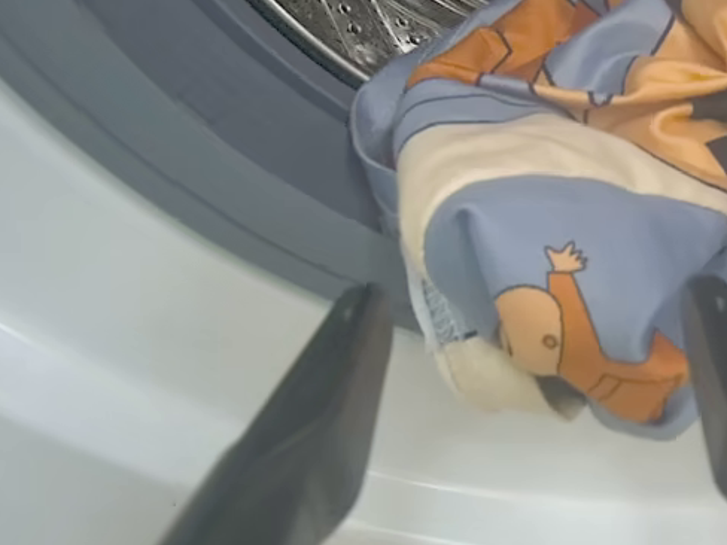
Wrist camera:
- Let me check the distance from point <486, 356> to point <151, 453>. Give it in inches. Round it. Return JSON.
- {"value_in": 5}
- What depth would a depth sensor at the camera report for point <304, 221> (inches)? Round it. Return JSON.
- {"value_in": 7}
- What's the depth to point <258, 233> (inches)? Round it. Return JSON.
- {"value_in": 7}
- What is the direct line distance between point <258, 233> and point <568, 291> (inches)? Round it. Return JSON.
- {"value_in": 3}
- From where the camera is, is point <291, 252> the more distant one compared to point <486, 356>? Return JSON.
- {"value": true}
